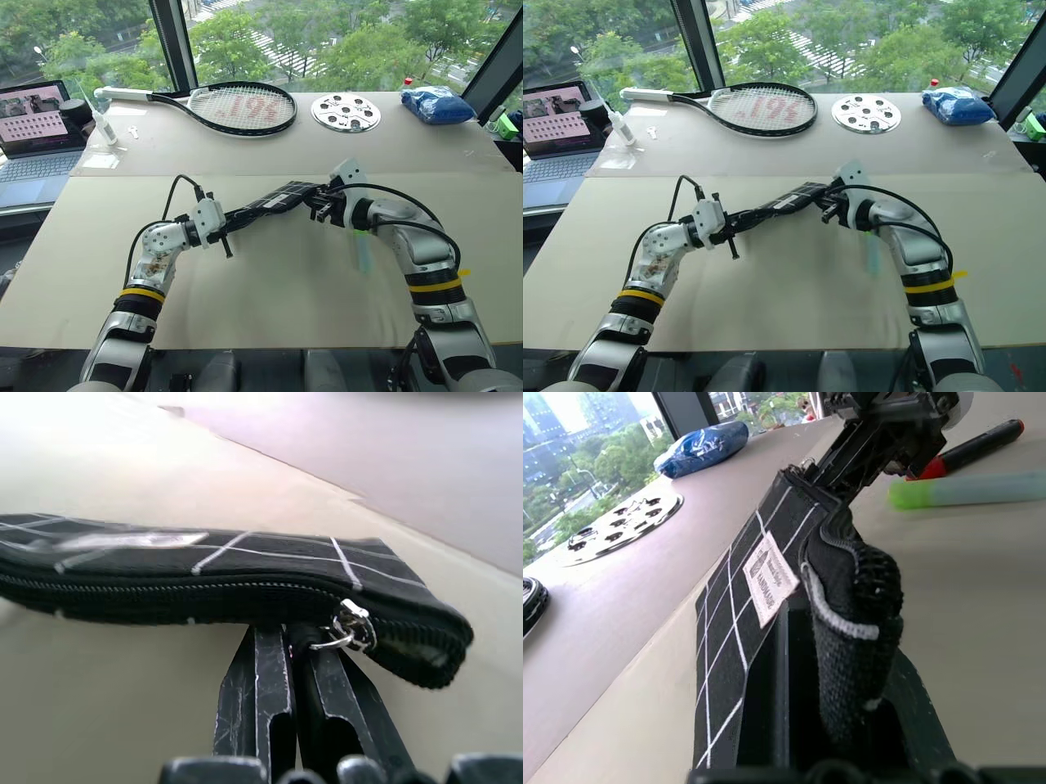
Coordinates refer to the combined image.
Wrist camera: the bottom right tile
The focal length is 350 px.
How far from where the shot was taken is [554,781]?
0.167 metres

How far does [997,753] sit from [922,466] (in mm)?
158

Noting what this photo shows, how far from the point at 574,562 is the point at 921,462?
42.4 centimetres

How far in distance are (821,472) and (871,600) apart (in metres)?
0.143

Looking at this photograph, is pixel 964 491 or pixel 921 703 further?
pixel 964 491

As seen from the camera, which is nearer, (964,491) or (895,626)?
(895,626)

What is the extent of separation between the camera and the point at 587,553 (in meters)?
0.453

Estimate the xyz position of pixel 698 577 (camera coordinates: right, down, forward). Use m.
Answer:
(-0.072, -0.008, 0.297)

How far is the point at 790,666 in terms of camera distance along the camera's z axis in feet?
0.218

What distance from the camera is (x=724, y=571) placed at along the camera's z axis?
0.637 feet

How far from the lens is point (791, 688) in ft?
0.208

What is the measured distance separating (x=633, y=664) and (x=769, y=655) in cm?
18.0

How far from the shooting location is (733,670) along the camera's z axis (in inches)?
5.39

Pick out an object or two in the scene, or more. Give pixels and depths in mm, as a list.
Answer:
- highlighter [976,490]: 245 mm
- red marker [967,450]: 301 mm
- white label [773,579]: 138 mm

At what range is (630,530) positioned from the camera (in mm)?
471

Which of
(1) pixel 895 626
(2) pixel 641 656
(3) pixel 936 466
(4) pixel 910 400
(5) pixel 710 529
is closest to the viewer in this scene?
(1) pixel 895 626

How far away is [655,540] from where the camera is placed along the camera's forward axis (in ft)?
1.370

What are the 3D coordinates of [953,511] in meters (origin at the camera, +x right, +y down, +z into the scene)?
(0.122, -0.055, 0.249)
